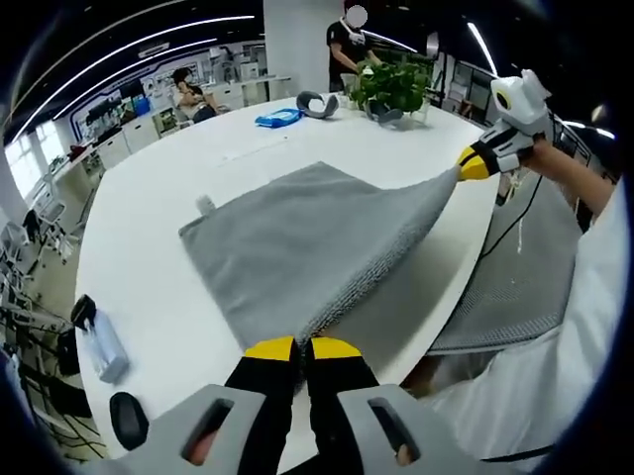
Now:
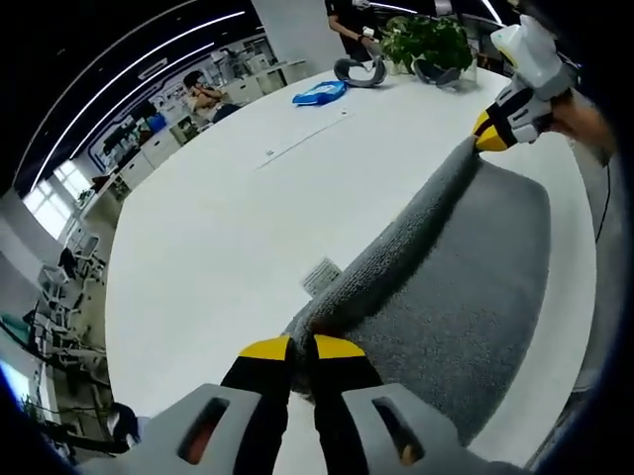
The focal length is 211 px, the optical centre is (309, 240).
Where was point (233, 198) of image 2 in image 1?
[193, 184]
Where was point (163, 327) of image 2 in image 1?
[131, 253]
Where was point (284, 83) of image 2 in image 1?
[267, 96]
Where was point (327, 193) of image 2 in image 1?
[249, 188]
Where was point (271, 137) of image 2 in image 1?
[230, 147]
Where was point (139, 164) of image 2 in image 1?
[117, 144]
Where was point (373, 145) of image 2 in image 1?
[291, 163]
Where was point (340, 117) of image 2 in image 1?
[282, 140]
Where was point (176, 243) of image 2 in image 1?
[150, 206]
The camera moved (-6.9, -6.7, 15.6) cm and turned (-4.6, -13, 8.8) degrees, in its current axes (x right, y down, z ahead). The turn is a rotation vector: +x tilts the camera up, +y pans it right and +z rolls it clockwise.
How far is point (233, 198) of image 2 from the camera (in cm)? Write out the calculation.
Same point in image 1: (193, 184)
Lens distortion: too large to triangulate
Depth ~ 31.4 cm
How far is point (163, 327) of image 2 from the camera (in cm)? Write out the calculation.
Same point in image 1: (131, 253)
Lens distortion: too large to triangulate
Depth ~ 20.6 cm
